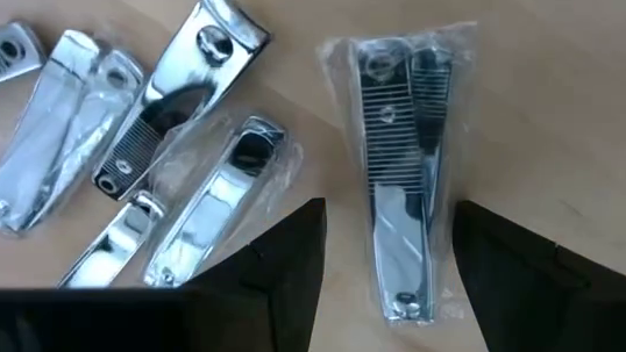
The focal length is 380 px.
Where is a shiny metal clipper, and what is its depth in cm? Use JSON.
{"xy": [90, 78], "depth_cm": 8.6}
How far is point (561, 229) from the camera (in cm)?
9.1
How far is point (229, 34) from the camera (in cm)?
7.7
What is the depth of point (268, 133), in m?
0.086
